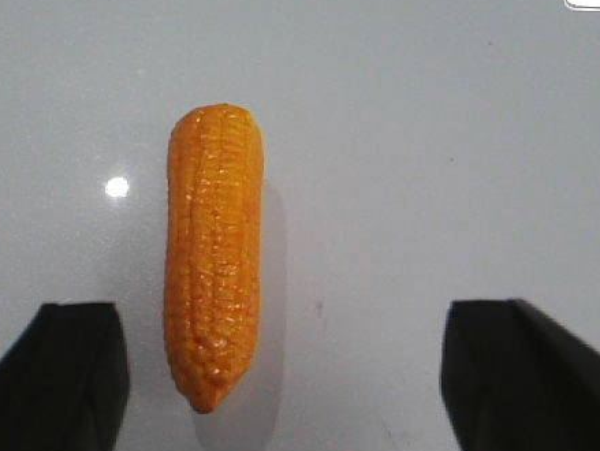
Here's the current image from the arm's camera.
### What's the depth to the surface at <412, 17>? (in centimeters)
Around 39.5 cm.

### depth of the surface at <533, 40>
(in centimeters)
Around 38.9 cm.

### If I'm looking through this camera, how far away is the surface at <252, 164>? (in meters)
Around 0.298 m.

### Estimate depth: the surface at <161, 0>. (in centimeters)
Around 39.5 cm.

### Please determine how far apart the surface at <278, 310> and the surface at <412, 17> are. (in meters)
Around 0.200 m.

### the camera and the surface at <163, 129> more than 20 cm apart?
Yes.

